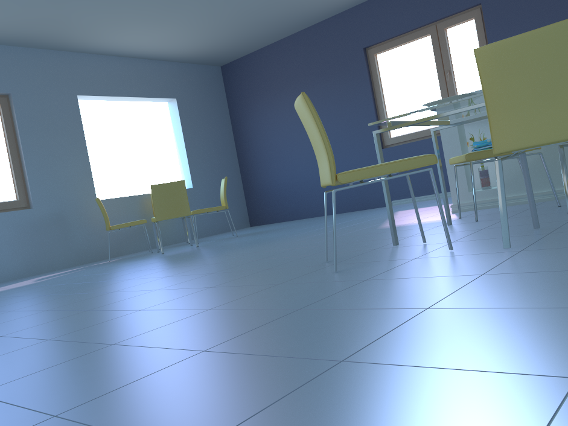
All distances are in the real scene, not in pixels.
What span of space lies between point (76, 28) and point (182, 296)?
457 centimetres

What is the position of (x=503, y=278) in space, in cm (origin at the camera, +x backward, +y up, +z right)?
(-141, -17, 58)

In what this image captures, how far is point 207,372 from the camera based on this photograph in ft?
3.46

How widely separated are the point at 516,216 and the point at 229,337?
208 centimetres

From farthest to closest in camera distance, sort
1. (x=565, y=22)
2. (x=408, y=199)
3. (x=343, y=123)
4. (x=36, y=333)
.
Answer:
(x=343, y=123), (x=408, y=199), (x=36, y=333), (x=565, y=22)

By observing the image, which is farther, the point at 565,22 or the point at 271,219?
the point at 271,219

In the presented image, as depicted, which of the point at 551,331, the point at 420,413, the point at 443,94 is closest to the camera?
the point at 420,413

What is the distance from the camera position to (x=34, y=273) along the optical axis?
5.74 meters

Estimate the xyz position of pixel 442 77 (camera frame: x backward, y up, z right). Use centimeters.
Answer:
(-603, 153, 178)

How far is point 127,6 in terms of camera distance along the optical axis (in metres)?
5.37

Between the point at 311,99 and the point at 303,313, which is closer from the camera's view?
the point at 303,313

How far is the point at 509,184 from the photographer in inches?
139

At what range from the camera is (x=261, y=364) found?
1.05m

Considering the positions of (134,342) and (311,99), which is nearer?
(134,342)

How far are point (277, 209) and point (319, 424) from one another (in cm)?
712

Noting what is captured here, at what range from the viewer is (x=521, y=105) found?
178cm

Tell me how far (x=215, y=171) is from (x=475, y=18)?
4.01 m

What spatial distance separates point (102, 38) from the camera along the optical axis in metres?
6.13

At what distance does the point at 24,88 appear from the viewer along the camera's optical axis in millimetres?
5896

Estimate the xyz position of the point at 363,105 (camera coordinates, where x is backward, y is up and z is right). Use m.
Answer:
(-6.68, 1.35, 0.99)

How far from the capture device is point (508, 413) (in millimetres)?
655

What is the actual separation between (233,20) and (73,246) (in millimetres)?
3210

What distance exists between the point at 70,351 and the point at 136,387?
55cm
